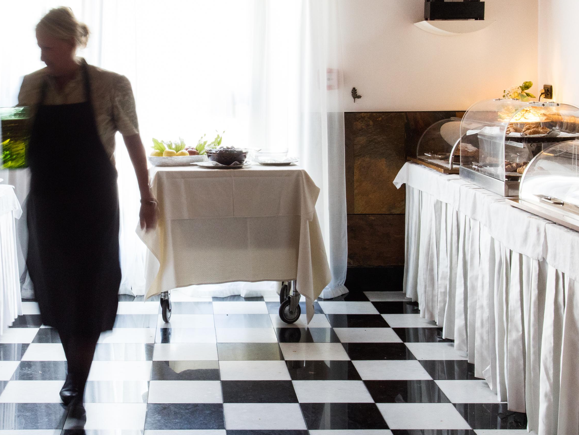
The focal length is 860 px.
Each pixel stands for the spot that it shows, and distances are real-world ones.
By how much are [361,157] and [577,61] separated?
1.39 meters

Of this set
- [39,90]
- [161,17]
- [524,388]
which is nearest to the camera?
[39,90]

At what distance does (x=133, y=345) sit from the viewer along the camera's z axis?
4370mm

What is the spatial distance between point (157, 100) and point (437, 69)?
5.97 feet

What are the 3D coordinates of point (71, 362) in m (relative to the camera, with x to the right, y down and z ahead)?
(-0.86, 0.57, 3.35)

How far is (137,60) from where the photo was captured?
17.5 ft

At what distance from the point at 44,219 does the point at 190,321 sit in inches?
74.2

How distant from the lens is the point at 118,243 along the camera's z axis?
332cm

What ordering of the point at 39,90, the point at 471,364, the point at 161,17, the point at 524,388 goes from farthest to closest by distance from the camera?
1. the point at 161,17
2. the point at 471,364
3. the point at 524,388
4. the point at 39,90

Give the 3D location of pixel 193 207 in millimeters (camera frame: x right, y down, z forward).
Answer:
(-518, -52, 4620)

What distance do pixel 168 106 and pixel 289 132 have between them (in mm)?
796

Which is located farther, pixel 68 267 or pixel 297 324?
pixel 297 324

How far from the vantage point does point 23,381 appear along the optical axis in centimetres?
376

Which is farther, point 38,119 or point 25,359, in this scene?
point 25,359

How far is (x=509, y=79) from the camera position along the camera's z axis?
576 cm

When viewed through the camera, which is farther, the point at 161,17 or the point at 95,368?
the point at 161,17

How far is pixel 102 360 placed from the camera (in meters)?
4.09

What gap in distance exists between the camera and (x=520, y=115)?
15.8ft

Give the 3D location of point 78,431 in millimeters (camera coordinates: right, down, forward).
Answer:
(-800, 807, 3238)

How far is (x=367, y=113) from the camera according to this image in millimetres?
5656

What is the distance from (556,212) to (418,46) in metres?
2.57

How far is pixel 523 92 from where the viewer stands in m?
5.36

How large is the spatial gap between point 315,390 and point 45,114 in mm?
1689
